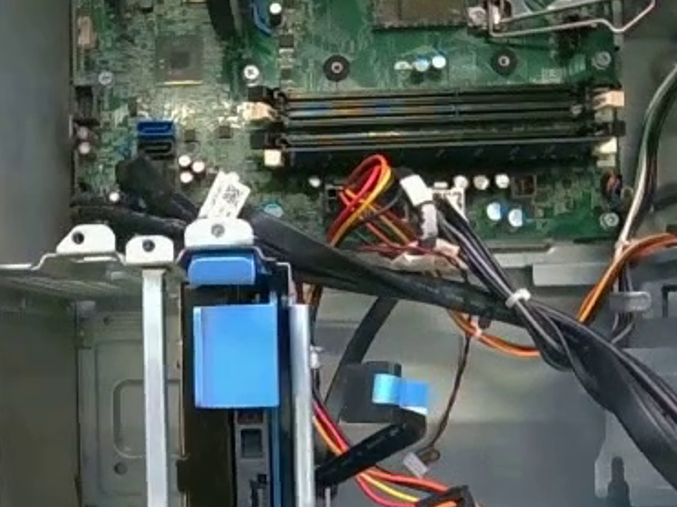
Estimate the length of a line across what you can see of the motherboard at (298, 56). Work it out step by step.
Real size: about 24.4 cm
Endpoints: (75, 56), (617, 56)
Size in pixels = 617 - 75 = 542 px
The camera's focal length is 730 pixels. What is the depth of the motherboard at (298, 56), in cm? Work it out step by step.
Depth = focal length * real size / size in pixels = 730 * 24.4 / 542 = 32.9 cm
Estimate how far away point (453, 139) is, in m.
0.315
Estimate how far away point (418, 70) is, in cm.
31.8
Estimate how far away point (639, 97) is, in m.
0.329
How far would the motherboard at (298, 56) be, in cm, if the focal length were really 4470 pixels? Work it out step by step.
Depth = focal length * real size / size in pixels = 4470 * 24.4 / 542 = 201.2 cm
